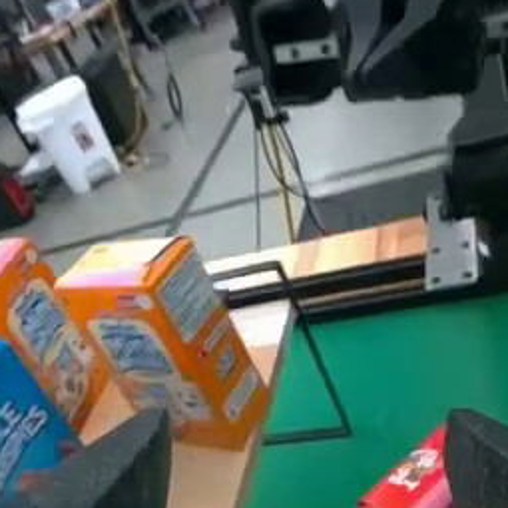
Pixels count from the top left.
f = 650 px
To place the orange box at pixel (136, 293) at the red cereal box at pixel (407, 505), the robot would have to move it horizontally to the right in the image.
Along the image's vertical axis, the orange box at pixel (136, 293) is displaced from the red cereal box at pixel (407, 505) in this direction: up.
